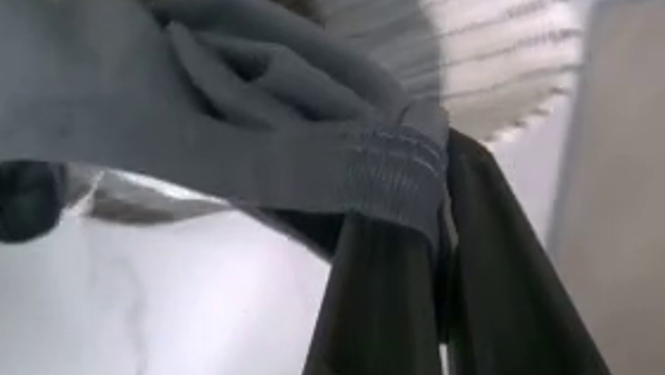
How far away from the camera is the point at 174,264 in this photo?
3.005 ft

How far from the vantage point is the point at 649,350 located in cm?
109.1

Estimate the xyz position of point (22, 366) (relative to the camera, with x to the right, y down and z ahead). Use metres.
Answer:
(-0.329, 0.189, 0.821)

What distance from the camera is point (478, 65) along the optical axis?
2.431 ft

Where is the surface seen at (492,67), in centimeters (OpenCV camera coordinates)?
(15.1, -11.5, 72.4)

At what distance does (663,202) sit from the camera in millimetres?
1158

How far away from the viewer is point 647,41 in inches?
50.64

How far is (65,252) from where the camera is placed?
85.1 cm

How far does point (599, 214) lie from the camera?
123.7 centimetres

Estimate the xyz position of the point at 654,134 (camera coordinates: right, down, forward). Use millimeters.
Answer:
(513, -87, 1210)

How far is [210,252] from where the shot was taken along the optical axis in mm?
942

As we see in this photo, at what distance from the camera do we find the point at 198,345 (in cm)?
92.8
